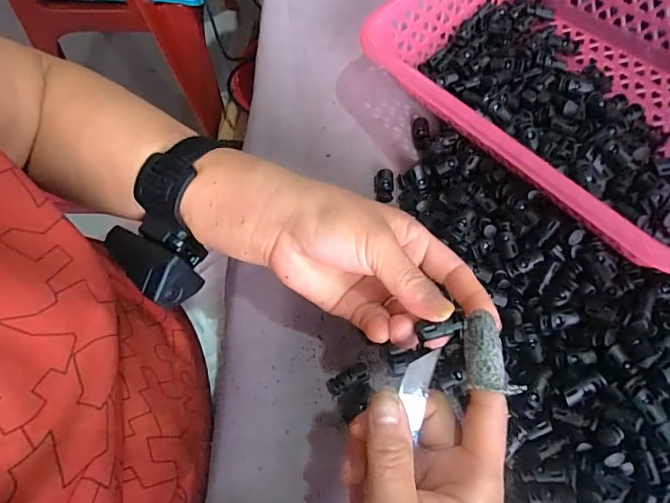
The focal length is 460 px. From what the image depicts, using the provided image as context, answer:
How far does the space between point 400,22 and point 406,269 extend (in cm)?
24.2

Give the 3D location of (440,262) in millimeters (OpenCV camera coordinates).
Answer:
(66, 6, 288)

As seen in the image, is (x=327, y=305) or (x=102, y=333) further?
(x=327, y=305)

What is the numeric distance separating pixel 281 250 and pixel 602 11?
35.7 centimetres

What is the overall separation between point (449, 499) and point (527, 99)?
29.3 centimetres

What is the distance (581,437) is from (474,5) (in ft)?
1.196

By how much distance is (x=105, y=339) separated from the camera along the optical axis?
0.740 feet

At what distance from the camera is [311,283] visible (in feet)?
0.912

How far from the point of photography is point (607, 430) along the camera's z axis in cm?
28.4

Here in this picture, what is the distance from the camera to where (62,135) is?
286 mm

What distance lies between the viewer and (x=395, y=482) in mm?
212

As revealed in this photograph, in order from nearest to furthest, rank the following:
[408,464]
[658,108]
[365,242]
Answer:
[408,464], [365,242], [658,108]

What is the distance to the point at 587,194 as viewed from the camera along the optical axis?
270 mm

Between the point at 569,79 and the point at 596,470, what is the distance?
0.281 meters

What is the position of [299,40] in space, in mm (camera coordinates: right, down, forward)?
(-34, -210, 448)

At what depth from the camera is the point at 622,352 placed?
0.298 meters

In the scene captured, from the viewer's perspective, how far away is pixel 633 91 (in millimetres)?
365

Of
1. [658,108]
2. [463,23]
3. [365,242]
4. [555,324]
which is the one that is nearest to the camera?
[365,242]

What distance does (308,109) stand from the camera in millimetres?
415

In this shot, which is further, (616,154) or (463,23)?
(463,23)

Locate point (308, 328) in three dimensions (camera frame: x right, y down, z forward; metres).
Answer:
(-0.019, 0.055, 0.348)

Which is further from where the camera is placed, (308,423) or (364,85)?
(364,85)

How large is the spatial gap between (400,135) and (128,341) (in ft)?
0.885
